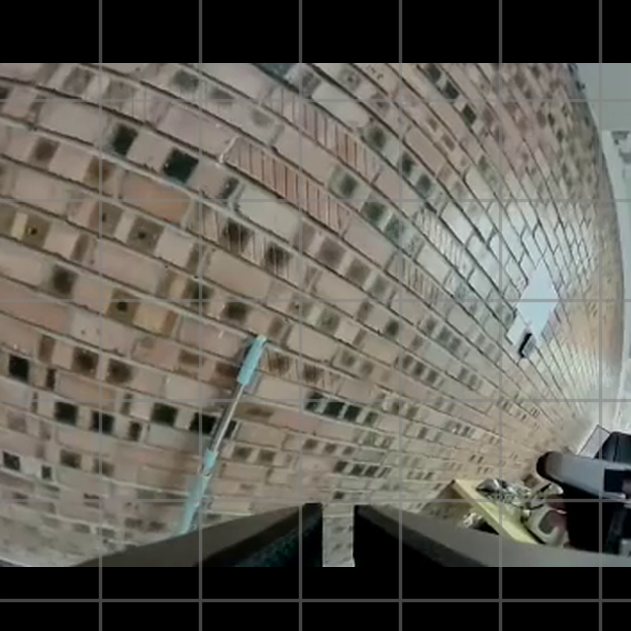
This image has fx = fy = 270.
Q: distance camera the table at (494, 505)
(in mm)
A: 888
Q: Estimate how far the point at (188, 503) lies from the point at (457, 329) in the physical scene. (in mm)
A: 875
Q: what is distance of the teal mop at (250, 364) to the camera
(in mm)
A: 501
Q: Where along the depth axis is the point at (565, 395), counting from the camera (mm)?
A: 1343
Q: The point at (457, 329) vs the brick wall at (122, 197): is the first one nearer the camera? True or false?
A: False
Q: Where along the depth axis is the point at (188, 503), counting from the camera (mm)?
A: 534
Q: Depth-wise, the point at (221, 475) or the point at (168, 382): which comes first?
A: point at (168, 382)
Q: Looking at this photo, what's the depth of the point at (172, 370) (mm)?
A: 469
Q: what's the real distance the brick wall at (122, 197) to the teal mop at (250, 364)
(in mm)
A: 360
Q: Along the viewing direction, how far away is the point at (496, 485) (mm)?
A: 944
